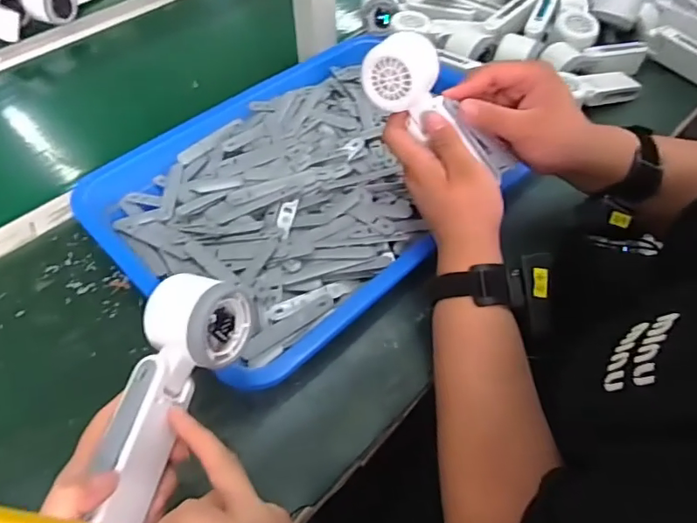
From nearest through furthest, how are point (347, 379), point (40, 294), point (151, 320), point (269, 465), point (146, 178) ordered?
point (151, 320) < point (269, 465) < point (347, 379) < point (40, 294) < point (146, 178)

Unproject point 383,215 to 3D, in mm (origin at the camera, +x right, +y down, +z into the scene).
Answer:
(36, -48, 547)

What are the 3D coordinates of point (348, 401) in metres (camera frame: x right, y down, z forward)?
(0.000, 0.124, 0.458)

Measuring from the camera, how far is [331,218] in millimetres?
543

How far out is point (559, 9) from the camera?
0.75 meters

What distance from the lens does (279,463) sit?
414mm

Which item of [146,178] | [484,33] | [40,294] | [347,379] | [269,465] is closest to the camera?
[269,465]

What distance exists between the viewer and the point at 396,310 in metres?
0.51

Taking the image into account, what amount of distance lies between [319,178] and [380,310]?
6.13 inches

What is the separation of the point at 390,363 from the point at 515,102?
26.4 centimetres

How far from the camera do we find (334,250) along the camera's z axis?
50.7 centimetres

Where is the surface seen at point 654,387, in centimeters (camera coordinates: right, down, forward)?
(19.3, 8.0, 33.0)

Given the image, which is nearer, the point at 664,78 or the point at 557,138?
the point at 557,138

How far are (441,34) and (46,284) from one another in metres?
0.59

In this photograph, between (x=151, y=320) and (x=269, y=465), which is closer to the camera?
(x=151, y=320)

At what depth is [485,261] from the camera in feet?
1.44

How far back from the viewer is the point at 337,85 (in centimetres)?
68.7

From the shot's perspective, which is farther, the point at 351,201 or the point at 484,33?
the point at 484,33

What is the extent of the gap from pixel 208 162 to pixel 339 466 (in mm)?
372

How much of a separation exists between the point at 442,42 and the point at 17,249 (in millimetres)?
588

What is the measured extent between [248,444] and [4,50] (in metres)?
0.71

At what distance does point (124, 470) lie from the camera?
0.30 meters

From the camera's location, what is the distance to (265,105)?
0.65 meters
